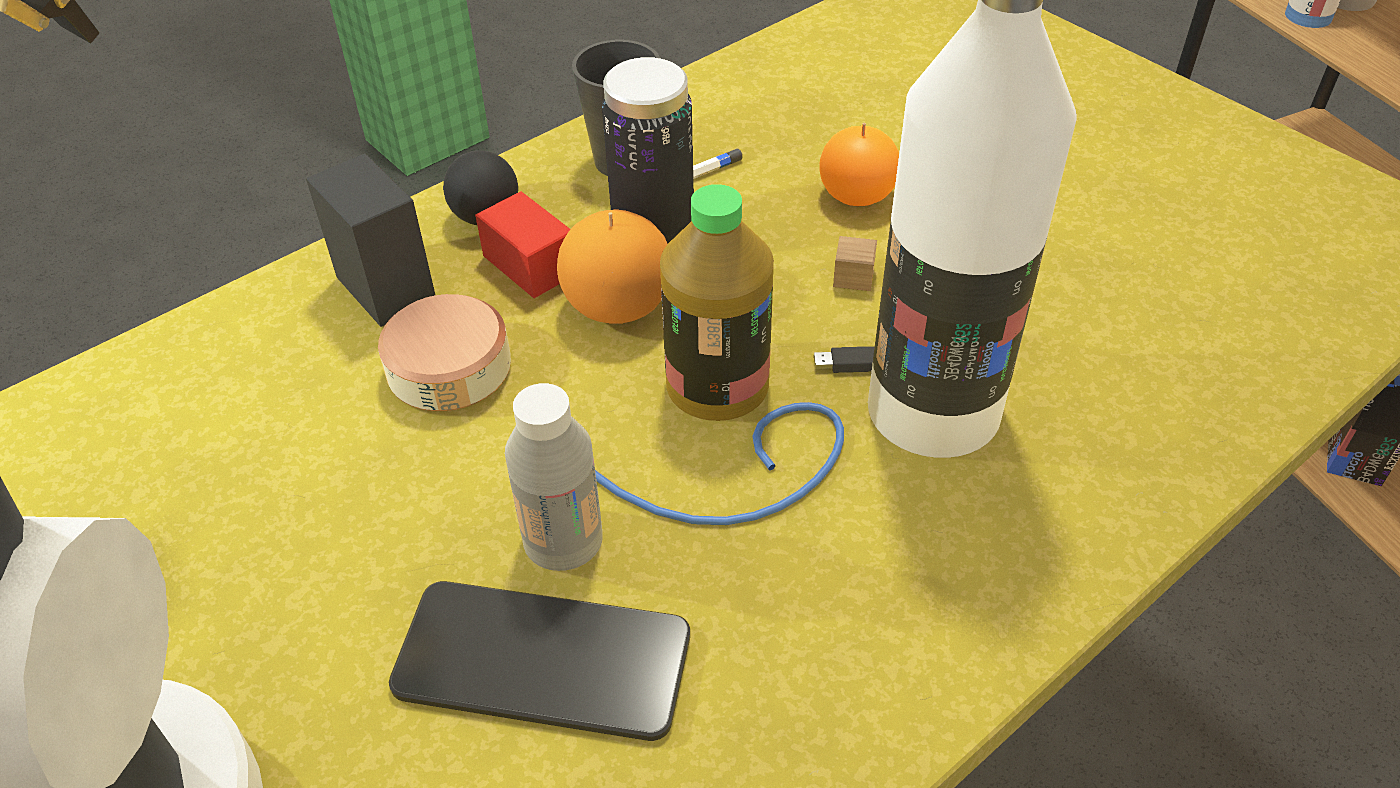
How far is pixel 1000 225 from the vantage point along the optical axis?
0.636 metres

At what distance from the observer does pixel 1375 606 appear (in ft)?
5.102

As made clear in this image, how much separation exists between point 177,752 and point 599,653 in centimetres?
21.9

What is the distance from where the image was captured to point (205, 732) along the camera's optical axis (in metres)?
0.613

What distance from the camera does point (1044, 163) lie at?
61.4 cm

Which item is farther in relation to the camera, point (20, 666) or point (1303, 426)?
point (1303, 426)

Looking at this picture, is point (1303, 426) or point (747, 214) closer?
point (1303, 426)

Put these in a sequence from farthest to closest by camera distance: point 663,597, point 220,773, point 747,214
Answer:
point 747,214
point 663,597
point 220,773

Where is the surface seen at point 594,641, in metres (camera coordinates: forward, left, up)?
(0.676, 0.059, -0.138)

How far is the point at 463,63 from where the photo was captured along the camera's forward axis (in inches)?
84.51

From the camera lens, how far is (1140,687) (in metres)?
1.482

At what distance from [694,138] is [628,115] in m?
0.210

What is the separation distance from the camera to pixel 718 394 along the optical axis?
0.780 meters

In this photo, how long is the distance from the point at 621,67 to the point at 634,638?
15.47 inches

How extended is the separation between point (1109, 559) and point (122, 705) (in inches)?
20.85

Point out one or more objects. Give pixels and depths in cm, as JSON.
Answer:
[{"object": "bottle", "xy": [717, 310], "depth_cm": 72.6}, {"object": "block", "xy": [522, 242], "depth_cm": 86.1}]

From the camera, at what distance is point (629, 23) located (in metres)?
2.563

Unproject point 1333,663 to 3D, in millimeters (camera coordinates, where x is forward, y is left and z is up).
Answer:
(1500, -785, -334)
